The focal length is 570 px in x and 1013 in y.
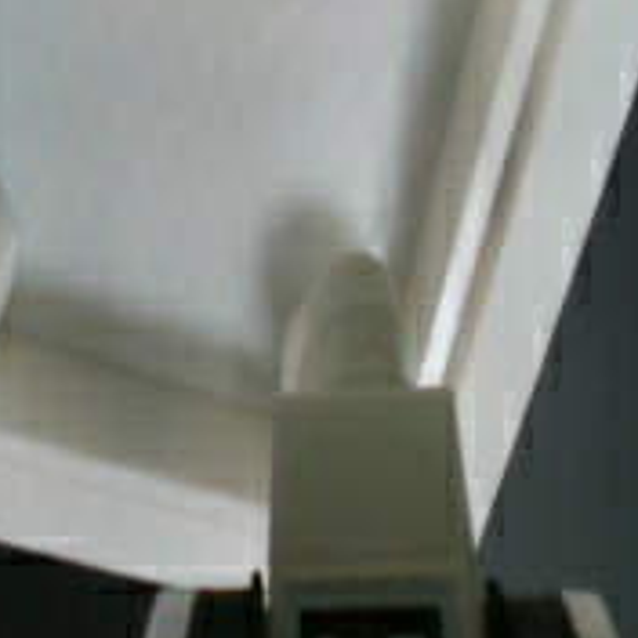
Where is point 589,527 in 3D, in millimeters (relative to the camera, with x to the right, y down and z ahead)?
(105, 46, 221)

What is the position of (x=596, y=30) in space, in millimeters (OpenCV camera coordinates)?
(63, -37, 130)

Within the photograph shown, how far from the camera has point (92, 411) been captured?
7.08 inches

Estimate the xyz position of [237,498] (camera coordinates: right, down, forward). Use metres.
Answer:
(-0.025, 0.031, 0.178)

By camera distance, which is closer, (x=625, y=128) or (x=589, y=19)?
(x=589, y=19)

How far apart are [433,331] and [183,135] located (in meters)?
0.08

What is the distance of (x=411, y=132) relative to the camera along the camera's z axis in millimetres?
161

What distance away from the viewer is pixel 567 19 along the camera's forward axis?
13.0cm

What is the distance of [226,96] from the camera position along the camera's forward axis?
15.9cm

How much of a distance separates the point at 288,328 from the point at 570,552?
5.07 inches

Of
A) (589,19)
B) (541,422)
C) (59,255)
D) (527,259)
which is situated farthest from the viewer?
(541,422)

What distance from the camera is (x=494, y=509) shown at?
0.713 ft

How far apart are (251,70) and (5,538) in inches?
4.38

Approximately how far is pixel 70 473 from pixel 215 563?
0.150ft

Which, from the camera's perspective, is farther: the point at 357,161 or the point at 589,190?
the point at 357,161

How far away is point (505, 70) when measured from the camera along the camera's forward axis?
137 millimetres

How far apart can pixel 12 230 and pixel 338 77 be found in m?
0.10

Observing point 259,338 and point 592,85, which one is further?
point 259,338

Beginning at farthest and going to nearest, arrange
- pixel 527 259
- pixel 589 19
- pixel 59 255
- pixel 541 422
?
1. pixel 541 422
2. pixel 59 255
3. pixel 527 259
4. pixel 589 19

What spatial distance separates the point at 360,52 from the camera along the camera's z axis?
0.15 meters

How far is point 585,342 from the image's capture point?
19.2 centimetres

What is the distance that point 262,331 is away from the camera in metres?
0.18

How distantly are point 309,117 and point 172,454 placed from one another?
7.3 cm
